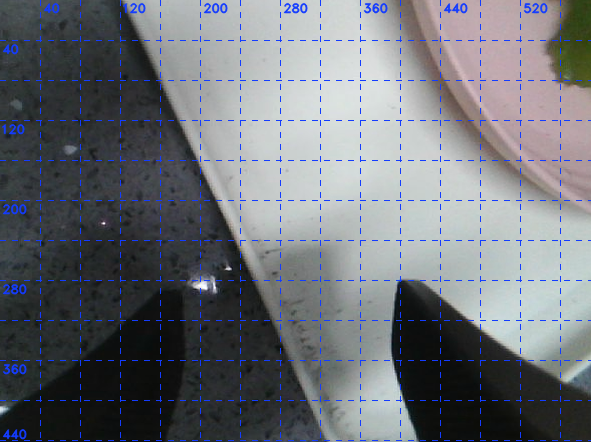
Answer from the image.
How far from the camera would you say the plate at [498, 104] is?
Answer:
Roughly 0.17 meters.
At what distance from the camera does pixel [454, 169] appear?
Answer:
Roughly 0.17 meters.
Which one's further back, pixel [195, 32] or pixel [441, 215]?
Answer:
Pixel [441, 215].
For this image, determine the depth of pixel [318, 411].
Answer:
Roughly 0.16 meters.
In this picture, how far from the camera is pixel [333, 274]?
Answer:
Roughly 0.16 meters.
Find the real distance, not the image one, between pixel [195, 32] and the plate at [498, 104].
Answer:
Roughly 0.11 meters.
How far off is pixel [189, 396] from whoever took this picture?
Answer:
Roughly 0.15 meters.
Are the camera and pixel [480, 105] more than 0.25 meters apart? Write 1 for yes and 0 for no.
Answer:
0
